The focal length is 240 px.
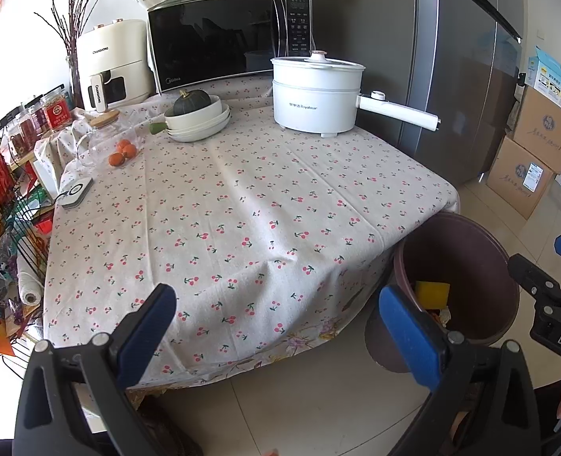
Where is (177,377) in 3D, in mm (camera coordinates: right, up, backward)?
(-131, -194, -250)

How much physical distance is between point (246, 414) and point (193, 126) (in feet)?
2.12

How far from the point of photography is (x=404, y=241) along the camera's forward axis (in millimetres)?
333

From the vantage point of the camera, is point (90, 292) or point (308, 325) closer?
point (90, 292)

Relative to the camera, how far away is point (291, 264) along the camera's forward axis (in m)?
0.27

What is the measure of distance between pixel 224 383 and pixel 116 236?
375 mm

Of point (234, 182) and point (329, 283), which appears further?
point (234, 182)

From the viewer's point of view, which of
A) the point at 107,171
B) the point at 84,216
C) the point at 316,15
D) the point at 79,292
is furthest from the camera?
the point at 316,15

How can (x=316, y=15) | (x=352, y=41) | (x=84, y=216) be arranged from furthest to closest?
(x=316, y=15) > (x=352, y=41) > (x=84, y=216)

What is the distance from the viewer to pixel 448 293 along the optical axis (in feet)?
1.48

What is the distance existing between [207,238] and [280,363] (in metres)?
0.34

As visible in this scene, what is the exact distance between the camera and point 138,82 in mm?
539

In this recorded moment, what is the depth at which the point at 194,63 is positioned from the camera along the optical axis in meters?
0.51

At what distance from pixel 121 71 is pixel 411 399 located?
1134 mm

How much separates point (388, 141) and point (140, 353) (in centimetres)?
77.9

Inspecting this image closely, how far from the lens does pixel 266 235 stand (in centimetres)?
32.0

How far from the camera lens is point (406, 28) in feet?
1.33

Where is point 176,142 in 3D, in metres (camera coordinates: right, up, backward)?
(-0.260, 0.213, -0.543)

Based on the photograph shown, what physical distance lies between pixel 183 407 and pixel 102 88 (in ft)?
2.69

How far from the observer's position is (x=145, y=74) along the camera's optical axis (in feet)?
1.79

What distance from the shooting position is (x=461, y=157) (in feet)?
2.36

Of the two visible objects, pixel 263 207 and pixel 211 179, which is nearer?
pixel 263 207

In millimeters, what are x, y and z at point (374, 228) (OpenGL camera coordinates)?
(129, -1, -316)
